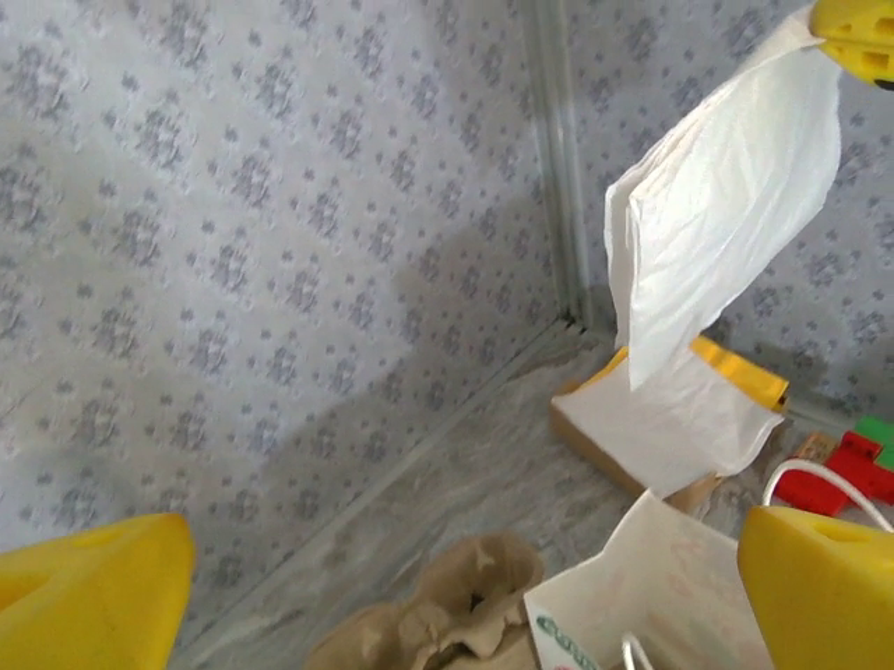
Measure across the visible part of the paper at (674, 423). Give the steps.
Physical span ≈ 20.3 cm
Opposite edges: (607, 374), (739, 470)
Span in the image = √((739 - 607)² + (470 - 374)²) = 163 px
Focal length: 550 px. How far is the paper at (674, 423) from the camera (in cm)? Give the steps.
Distance = focal length × physical span / span in the image = 550 × 20.3 / 163 = 68.5 cm
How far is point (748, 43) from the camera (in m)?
0.568
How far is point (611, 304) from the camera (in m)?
0.931
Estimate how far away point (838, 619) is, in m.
0.070
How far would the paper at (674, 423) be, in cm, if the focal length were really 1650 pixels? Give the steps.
Distance = focal length × physical span / span in the image = 1650 × 20.3 / 163 = 205.5 cm
